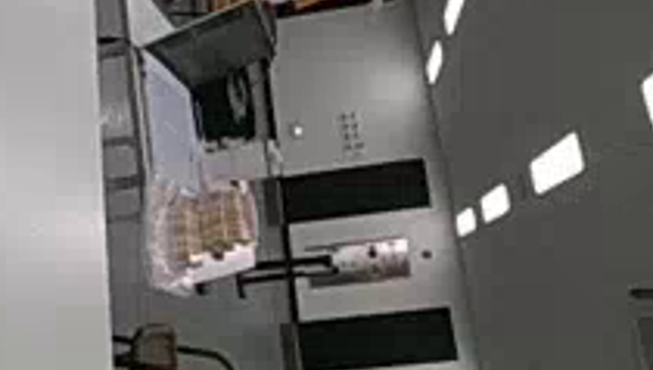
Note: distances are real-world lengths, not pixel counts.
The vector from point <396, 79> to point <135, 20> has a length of 7.58 m.
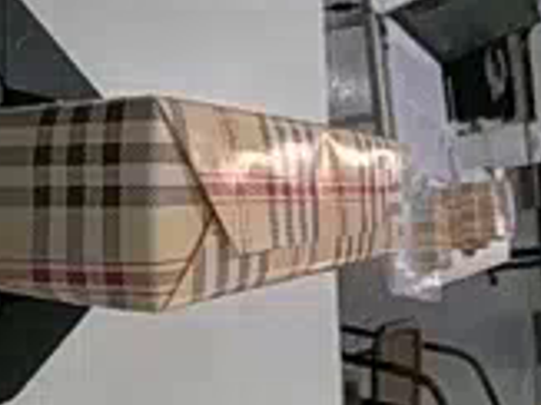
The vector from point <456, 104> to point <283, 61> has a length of 1.19 m.
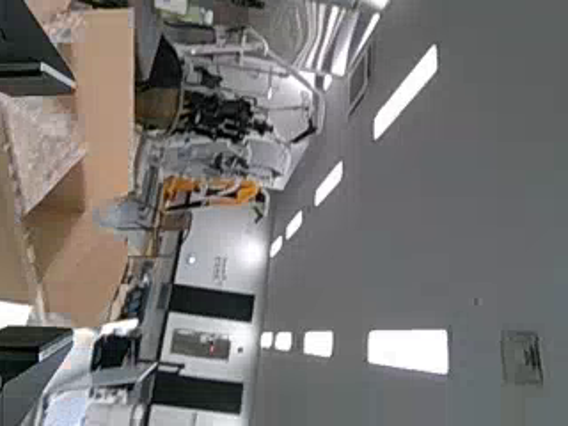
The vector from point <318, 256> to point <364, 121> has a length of 2.26 m.
